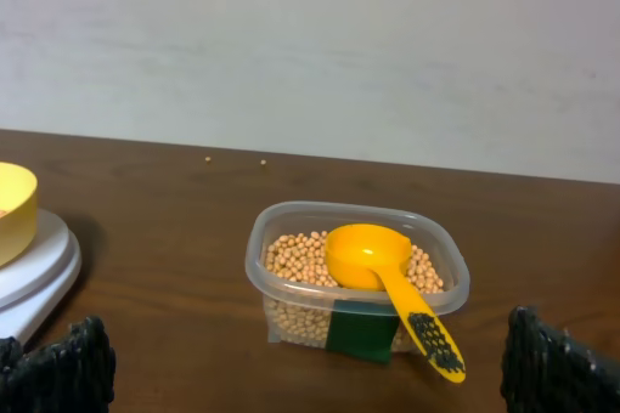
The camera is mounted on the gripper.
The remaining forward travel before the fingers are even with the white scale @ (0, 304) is 149 millimeters.
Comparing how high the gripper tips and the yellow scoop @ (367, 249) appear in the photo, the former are lower.
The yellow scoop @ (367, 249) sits 223 millimeters from the gripper's fingertips.
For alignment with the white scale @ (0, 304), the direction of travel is left.
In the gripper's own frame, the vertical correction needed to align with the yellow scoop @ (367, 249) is 82 millimeters down.
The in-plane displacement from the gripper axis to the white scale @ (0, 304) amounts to 210 millimeters left and 98 millimeters down.
